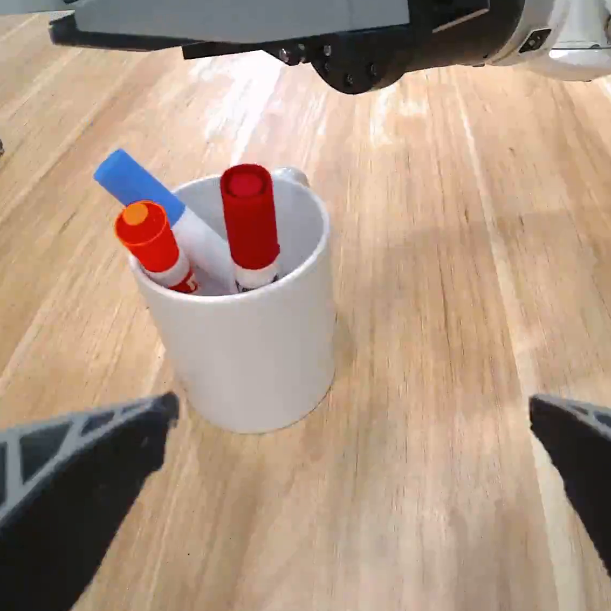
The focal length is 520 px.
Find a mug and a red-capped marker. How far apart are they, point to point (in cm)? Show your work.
Mug: at (247, 325), depth ≈ 19.7 cm
Red-capped marker: at (247, 217), depth ≈ 16.8 cm
Offset across the image ≈ 3.9 cm
Depth offset = 19.7 − 16.8 = 2.9 cm
Straight-line distance = √(offset across the image² + depth offset²) = √(3.9² + 2.9²) = 4.9 cm
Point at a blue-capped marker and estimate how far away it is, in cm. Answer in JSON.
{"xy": [142, 189], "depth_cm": 18.5}
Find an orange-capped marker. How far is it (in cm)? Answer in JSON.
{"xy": [146, 237], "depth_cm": 17.1}
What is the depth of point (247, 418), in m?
0.240
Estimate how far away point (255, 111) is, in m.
0.491
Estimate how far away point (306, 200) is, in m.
0.233
